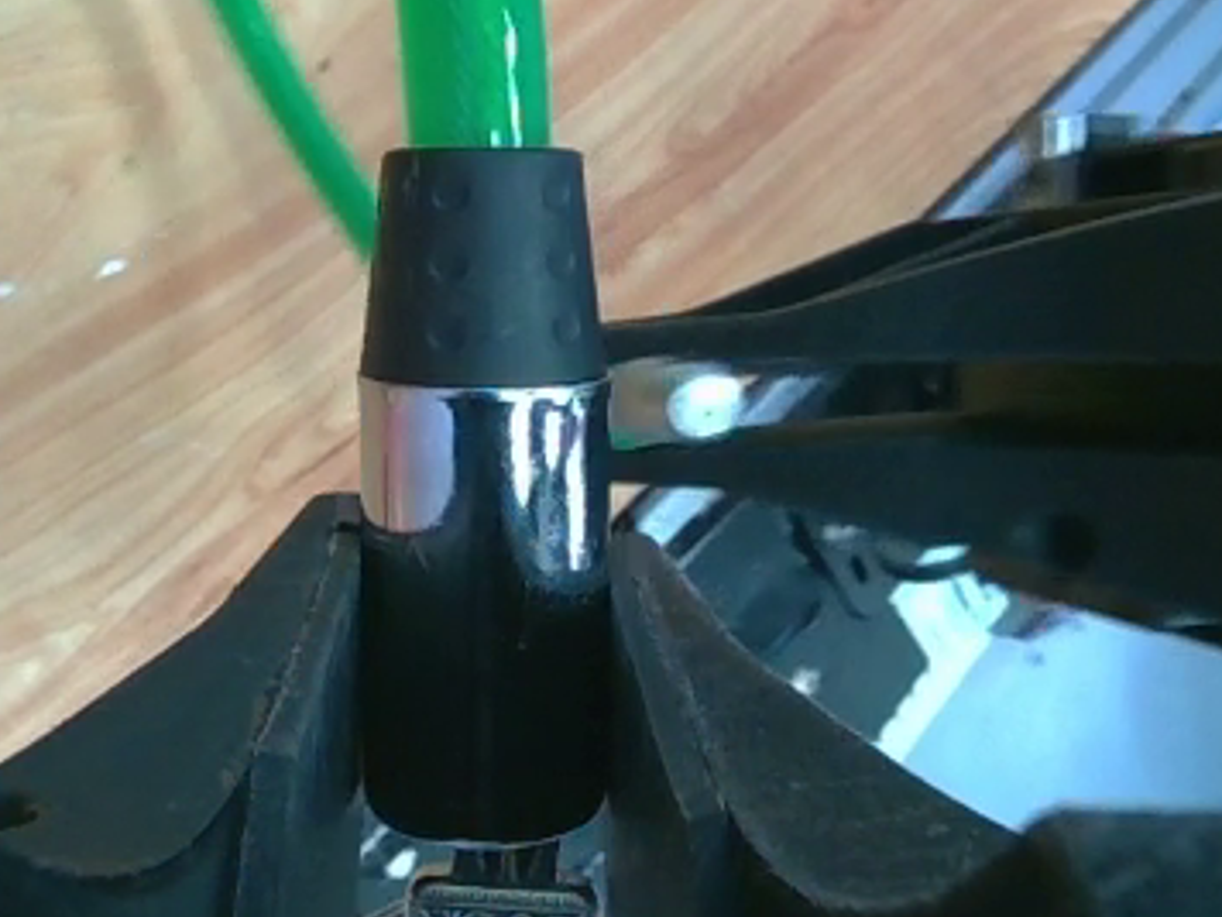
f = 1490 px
**Question:** How much jaw opening does the black round lock barrel require (cm)?
**Answer:** The real width of the black round lock barrel is roughly 2.0 cm.

**Question:** Next: overall length of the black round lock barrel. (Unit: cm)
**Answer:** Judging from the image, the black round lock barrel is about 5.6 cm long.

